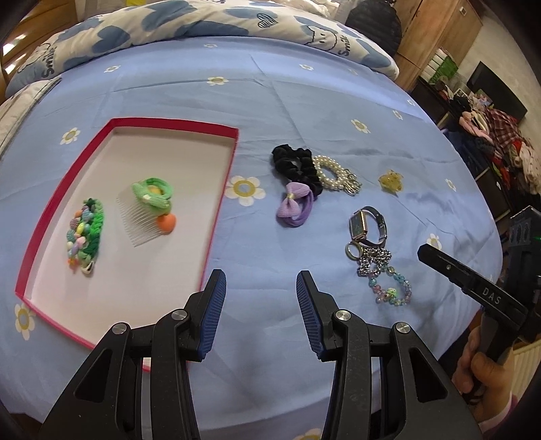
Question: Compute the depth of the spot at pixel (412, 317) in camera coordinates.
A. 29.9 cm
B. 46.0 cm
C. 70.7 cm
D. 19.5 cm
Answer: D

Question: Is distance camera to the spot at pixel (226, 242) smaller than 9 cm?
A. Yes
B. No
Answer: B

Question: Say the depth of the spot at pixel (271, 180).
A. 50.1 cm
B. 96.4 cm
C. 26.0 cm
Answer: C

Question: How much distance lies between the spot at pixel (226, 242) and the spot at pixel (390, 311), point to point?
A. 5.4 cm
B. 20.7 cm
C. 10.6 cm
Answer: B

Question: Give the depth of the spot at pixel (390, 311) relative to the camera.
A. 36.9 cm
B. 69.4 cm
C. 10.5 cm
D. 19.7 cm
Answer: D

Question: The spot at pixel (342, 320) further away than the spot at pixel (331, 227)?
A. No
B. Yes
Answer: A

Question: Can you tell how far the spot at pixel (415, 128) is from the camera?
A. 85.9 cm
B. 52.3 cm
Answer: B

